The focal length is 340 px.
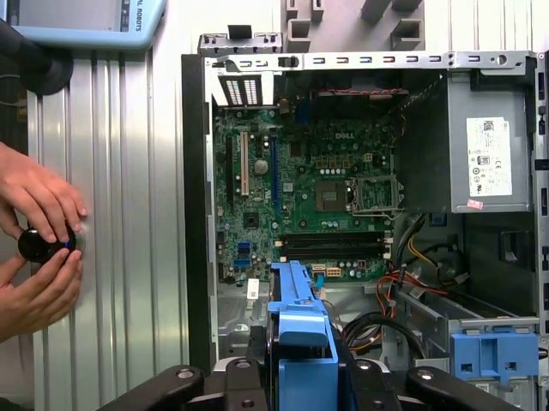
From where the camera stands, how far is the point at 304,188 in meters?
0.47

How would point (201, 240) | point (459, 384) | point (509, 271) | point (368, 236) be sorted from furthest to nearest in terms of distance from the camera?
point (368, 236) → point (509, 271) → point (201, 240) → point (459, 384)

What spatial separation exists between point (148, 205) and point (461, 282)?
456mm

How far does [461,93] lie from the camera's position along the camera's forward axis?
33.3 cm

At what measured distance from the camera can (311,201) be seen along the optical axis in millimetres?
472

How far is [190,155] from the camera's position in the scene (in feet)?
1.03

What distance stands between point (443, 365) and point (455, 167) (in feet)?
0.64

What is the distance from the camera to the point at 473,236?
0.46 m

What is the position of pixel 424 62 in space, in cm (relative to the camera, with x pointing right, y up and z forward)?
(14.1, 14.0, 31.7)

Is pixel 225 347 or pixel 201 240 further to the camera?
pixel 225 347

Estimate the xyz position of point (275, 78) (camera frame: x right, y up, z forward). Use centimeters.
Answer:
(0.1, 13.7, 35.2)

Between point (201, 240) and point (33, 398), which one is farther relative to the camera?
point (33, 398)

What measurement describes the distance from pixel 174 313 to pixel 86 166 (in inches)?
9.78

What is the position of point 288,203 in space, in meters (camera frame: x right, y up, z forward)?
(0.020, 0.009, 0.472)

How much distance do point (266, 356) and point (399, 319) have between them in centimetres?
36.6

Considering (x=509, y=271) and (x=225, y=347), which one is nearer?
(x=509, y=271)

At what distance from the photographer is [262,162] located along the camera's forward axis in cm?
46.3

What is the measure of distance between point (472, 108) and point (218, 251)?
34.3 centimetres

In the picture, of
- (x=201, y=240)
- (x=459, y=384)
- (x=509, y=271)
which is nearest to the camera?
(x=459, y=384)

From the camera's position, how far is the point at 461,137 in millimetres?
333

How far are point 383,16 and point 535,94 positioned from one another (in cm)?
25.2

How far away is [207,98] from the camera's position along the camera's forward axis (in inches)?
12.56

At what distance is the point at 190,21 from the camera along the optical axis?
0.49 metres
